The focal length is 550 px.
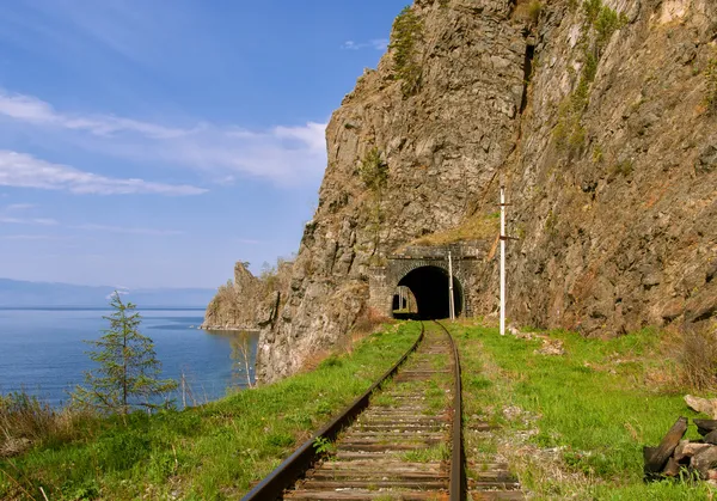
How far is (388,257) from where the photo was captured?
152ft

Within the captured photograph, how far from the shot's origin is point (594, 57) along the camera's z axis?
3030 centimetres

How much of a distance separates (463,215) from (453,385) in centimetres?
4315

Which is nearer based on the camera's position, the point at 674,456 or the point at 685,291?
the point at 674,456

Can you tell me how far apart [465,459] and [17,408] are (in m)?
7.90

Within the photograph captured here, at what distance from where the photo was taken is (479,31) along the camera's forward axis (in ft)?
187

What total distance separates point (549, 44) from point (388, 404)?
46.7 meters

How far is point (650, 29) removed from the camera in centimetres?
2178

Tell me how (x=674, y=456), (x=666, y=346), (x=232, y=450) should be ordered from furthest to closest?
(x=666, y=346) → (x=232, y=450) → (x=674, y=456)

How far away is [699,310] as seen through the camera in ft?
39.9

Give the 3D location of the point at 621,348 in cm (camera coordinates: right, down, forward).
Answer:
(710, 264, 1477)

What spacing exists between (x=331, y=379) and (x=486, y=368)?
13.8 ft

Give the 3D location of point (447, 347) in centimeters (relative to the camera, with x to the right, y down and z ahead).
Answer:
(339, 369, 2086)

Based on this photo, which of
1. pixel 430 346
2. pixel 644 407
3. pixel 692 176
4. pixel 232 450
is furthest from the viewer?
pixel 430 346

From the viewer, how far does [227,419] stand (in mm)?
9258

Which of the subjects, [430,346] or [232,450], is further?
[430,346]

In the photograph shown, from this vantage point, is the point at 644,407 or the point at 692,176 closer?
the point at 644,407

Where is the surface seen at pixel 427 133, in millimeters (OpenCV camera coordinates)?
(7219, -12304, 57562)

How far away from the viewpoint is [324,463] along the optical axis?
6.52 meters

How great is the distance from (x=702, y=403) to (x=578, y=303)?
12.1 m

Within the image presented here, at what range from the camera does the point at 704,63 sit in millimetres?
17375

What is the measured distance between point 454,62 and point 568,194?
3717 cm

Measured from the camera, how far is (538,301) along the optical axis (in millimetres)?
25672
